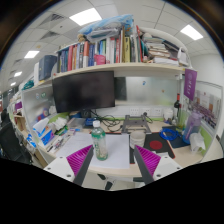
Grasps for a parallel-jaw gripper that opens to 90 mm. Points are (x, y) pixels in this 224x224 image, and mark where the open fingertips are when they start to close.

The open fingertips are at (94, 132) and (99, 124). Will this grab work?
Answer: Yes

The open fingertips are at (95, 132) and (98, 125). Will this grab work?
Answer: Yes

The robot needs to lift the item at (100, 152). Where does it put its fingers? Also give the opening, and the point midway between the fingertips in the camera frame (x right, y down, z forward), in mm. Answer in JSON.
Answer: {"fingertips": [[88, 129], [105, 128]], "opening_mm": 71, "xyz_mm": [-63, 71, 353]}

